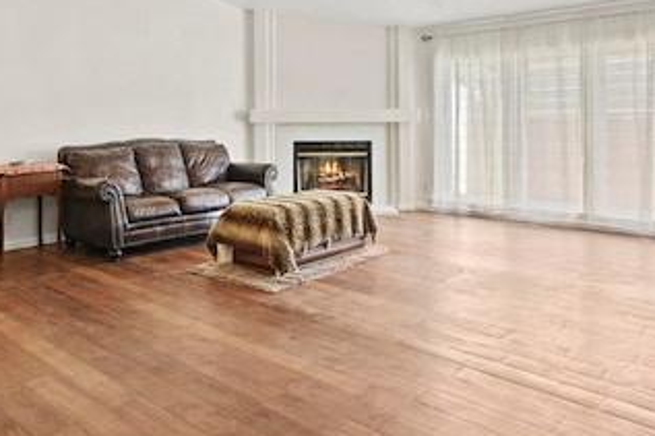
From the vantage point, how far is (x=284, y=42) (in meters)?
6.76

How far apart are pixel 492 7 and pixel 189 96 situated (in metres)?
3.54

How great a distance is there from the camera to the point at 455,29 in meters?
7.01

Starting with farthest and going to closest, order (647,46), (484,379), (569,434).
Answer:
(647,46) > (484,379) > (569,434)

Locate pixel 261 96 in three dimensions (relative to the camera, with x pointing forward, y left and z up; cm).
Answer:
(667, 84, 152)

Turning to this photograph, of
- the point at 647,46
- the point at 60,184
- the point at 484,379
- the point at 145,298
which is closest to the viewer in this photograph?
the point at 484,379

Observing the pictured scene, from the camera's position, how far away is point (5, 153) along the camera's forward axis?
15.1 feet

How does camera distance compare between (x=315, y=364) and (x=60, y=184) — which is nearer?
(x=315, y=364)

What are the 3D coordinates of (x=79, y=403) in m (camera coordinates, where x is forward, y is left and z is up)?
(2.29, 1.02, -0.75)

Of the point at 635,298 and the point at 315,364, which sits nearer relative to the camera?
the point at 315,364

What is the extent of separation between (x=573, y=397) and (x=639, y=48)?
15.2 feet

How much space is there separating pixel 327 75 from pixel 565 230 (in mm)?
3213

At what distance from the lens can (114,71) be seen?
533 cm

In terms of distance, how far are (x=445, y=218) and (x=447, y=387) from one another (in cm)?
451

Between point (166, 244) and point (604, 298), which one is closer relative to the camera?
point (604, 298)

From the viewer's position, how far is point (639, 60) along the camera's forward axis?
19.4ft

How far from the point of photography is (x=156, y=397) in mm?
2384

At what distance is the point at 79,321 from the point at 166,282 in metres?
0.89

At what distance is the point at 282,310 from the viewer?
3513 millimetres

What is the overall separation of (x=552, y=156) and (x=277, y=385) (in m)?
5.04

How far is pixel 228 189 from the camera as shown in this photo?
554 centimetres

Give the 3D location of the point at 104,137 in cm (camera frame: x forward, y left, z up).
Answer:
(535, 228, 82)

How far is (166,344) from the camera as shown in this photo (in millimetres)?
2931
